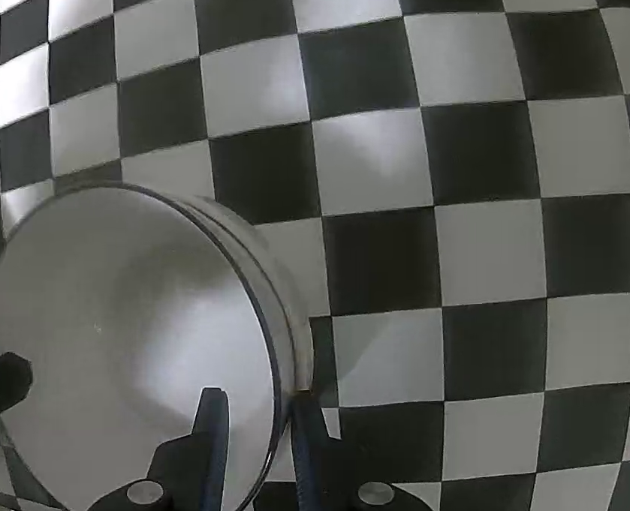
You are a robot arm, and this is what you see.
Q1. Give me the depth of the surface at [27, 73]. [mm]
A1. Close to 202 mm.

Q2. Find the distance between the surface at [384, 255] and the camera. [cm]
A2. Somewhere near 18.0 cm.

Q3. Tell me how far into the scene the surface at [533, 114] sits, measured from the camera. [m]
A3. I'd say 0.164 m.

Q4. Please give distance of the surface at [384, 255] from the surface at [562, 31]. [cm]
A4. Somewhere around 12.5 cm.

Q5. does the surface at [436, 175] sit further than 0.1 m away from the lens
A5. Yes.

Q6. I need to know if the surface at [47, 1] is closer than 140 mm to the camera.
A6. No.

